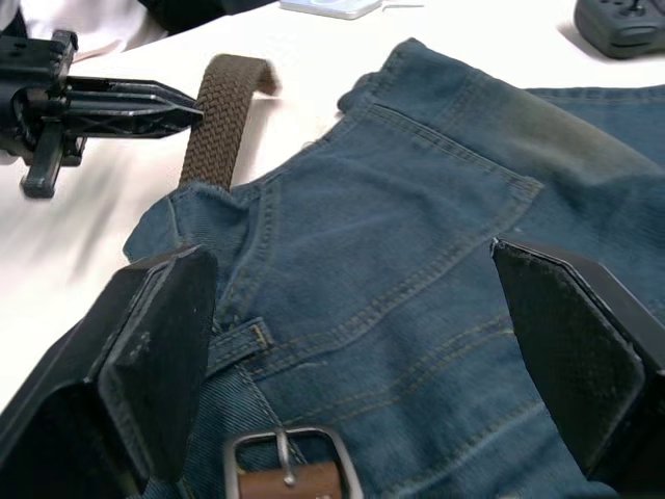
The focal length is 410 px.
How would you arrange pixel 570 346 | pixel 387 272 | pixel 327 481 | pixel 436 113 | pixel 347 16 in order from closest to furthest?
pixel 570 346 → pixel 327 481 → pixel 387 272 → pixel 436 113 → pixel 347 16

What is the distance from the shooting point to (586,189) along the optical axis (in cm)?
21.9

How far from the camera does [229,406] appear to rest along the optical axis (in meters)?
0.155

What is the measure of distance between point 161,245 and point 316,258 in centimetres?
8.0

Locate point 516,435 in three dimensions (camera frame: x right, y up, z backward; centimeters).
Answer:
(6.3, -6.5, -13.8)

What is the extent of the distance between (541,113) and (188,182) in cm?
21.7

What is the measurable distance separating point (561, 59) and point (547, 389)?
1.204 feet

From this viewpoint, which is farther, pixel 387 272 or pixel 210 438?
pixel 387 272

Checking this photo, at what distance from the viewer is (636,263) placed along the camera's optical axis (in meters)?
0.182

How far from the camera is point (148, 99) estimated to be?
22.6 centimetres

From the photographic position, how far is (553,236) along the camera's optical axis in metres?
0.203

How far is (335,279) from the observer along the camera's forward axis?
0.200m

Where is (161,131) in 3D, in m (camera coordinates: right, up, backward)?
(-0.100, 0.067, -0.236)

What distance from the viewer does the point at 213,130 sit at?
0.251 meters

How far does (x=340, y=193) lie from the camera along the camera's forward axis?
25.1cm

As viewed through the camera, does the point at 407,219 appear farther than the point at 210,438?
Yes

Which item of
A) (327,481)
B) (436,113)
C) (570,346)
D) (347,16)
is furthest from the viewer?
(347,16)

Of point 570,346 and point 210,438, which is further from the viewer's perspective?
point 210,438

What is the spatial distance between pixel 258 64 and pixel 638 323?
0.277m

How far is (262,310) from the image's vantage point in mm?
189

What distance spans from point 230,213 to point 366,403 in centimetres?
13.3

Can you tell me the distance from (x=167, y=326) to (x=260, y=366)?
0.107m

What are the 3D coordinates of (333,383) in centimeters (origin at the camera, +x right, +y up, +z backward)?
(0.0, -5.5, -16.3)
